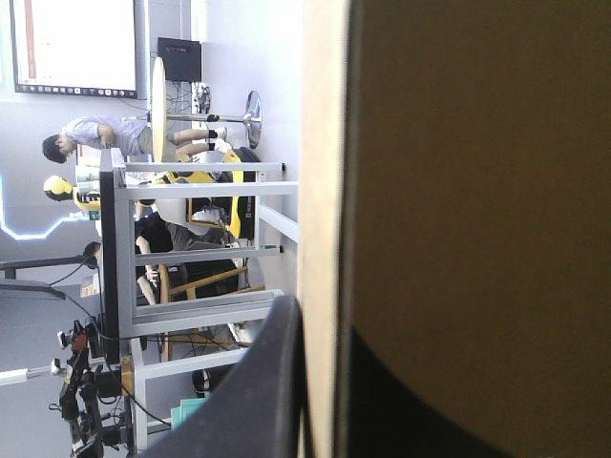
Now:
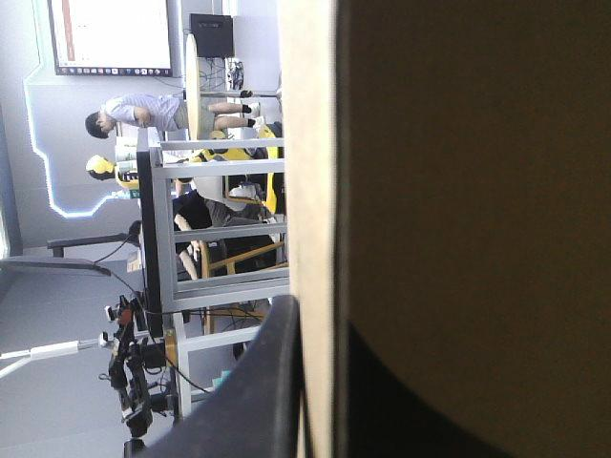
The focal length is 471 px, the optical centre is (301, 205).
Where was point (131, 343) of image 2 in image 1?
[84, 371]
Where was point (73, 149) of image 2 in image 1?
[29, 170]
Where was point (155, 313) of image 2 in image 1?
[112, 338]
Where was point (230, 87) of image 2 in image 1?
[196, 111]
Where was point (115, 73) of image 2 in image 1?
[77, 93]
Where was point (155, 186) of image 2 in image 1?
[117, 207]
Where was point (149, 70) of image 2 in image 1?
[113, 91]
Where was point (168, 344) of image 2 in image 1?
[124, 372]
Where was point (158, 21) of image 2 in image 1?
[125, 43]
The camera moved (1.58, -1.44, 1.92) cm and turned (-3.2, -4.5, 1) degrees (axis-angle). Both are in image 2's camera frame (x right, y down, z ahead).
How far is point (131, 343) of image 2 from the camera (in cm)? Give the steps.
Match in image 1: (84, 371)
Lens distortion: small
With the camera's turn undone = (84, 371) rotated by (3.2, 4.5, -1) degrees = (133, 341)
Disparity in x = 133 − 131 = 2 px, too small to triangulate
Estimated depth ≈ 296.5 cm
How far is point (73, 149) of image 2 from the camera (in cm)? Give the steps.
Match in image 1: (29, 170)
Lens distortion: small
With the camera's turn undone = (29, 170) rotated by (3.2, 4.5, -1) degrees = (74, 150)
Disparity in x = 74 − 73 = 1 px, too small to triangulate
Estimated depth ≈ 495.8 cm
